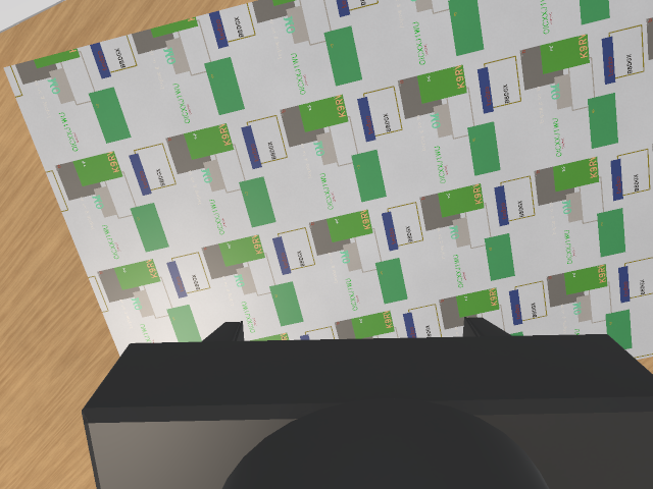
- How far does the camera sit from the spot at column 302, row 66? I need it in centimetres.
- Looks like 22.0 cm.
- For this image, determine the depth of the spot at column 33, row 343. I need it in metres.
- About 0.260 m.
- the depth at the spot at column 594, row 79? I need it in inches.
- 8.7 in from the camera.
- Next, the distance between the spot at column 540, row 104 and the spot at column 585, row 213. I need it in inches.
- Best guess: 2.2 in.
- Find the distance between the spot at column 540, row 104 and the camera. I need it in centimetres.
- 22.4 cm or so.
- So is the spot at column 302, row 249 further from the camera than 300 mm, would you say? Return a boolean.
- False
